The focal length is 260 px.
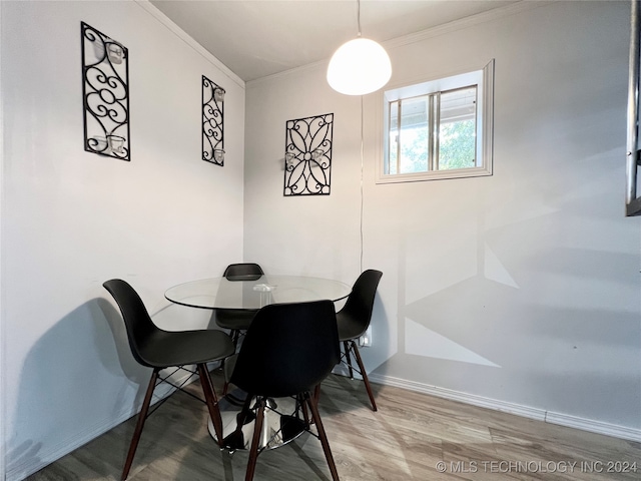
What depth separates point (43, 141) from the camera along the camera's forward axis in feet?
4.29

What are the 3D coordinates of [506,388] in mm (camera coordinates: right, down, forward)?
(1291, 1027, 1804)

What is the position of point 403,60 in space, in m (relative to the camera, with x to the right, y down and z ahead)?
(0.66, -1.44, 2.08)

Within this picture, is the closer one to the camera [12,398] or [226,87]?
[12,398]

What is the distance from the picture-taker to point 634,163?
983 millimetres

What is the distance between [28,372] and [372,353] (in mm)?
2087

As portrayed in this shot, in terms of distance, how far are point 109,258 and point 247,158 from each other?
1.59 metres

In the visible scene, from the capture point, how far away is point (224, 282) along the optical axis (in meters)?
1.99

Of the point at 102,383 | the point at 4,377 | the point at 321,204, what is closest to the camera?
the point at 4,377

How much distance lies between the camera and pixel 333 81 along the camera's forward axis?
57.3 inches

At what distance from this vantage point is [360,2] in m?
1.73

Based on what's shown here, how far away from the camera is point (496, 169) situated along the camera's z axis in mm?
1824

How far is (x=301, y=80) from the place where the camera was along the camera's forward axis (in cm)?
244

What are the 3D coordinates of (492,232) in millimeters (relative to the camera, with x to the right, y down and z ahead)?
(1216, -53, 1837)

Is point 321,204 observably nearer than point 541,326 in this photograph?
No

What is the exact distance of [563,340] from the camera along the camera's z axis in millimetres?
1672

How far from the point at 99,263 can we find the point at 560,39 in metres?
3.18

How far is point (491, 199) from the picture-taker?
72.4 inches

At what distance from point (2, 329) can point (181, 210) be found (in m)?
1.14

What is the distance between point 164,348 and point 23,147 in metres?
1.19

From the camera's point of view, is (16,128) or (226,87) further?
(226,87)

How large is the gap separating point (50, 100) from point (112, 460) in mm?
1897

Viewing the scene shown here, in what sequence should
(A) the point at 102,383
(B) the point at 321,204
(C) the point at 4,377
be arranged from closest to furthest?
(C) the point at 4,377 → (A) the point at 102,383 → (B) the point at 321,204
